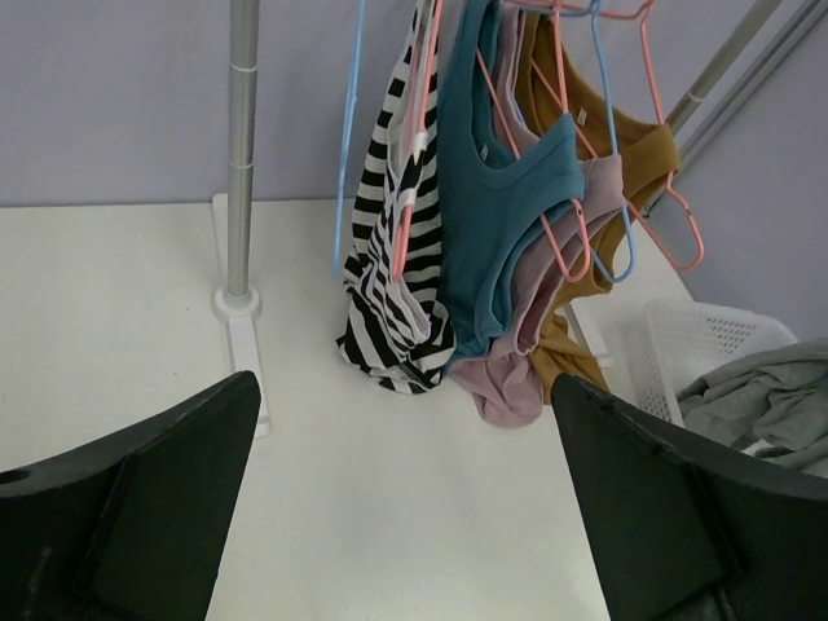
(1) Horizontally, does moving the gripper right lead toward the teal garment at (496,194)? True or false?
Solution: true
(2) In this photo, is the gripper on the right or the left side of the striped fabric at (397,339)?
Solution: right
(3) relative to the teal garment at (496,194), is the striped fabric at (397,339) down or up in the photo
Solution: down
(4) Will the fingertips go beyond the teal garment at (496,194) if the gripper is pushed forward 6 in? True or false?
Solution: false
(5) With a forward move of 6 in, do the fingertips end up beyond where they'd be level with the striped fabric at (397,339)? True or false?
Solution: false
